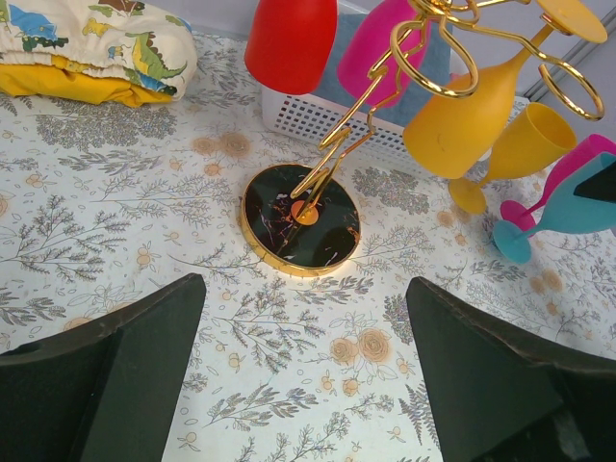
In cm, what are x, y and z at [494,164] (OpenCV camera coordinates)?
(27.1, -10.6, 54.7)

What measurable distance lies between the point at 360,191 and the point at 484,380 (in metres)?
0.471

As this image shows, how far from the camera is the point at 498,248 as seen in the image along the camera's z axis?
586mm

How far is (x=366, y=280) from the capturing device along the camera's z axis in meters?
0.470

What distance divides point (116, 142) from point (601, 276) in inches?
30.99

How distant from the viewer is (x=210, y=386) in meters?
0.350

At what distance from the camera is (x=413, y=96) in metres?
0.562

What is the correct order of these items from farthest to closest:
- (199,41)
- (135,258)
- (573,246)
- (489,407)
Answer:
(573,246)
(199,41)
(135,258)
(489,407)

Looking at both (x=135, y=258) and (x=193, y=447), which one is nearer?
(x=193, y=447)

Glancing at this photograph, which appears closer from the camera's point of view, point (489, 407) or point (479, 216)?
point (489, 407)

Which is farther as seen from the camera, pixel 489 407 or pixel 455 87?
pixel 455 87

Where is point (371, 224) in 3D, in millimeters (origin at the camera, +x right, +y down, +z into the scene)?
(84, -16, 519)

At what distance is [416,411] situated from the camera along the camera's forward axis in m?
0.408

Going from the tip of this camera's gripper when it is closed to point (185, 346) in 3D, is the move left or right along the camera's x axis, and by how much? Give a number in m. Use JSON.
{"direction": "left", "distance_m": 0.039}

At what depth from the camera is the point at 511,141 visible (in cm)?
50.7

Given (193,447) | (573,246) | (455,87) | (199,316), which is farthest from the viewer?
(573,246)

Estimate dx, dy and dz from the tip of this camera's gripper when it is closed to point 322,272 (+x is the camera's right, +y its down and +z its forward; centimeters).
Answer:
(1.9, 2.5, 29.6)

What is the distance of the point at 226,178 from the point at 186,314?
1.193 ft

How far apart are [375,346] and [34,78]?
0.489 meters

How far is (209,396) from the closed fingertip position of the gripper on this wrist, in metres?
0.253

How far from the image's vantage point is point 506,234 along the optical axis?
583 millimetres

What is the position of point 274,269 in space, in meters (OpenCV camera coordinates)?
(-0.041, 0.039, 0.433)

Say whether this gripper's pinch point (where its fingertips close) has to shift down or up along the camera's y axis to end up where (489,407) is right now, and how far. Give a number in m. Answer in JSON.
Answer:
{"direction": "down", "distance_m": 0.020}

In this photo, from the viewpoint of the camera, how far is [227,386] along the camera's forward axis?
0.355 meters

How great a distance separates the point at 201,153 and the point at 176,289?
15.33 inches

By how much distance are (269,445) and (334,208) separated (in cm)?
27.7

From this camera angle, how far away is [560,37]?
79.5 cm
